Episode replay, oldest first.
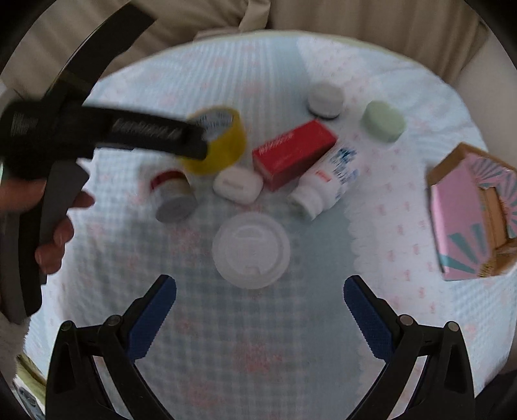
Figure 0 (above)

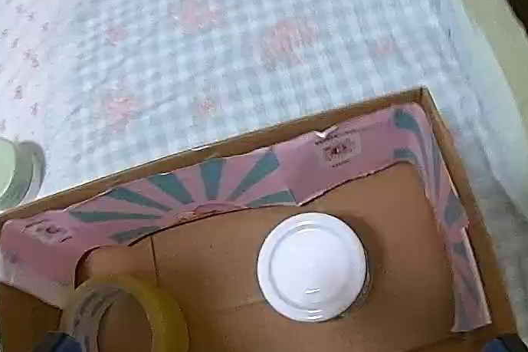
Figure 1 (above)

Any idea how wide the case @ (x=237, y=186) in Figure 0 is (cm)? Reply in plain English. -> A gripper closing on the case @ (x=237, y=186) in Figure 0 needs an opening of about 5.6 cm.
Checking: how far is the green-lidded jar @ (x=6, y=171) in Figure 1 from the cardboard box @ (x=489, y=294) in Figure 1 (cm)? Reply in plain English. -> The distance from the green-lidded jar @ (x=6, y=171) in Figure 1 to the cardboard box @ (x=489, y=294) in Figure 1 is 41.0 cm.
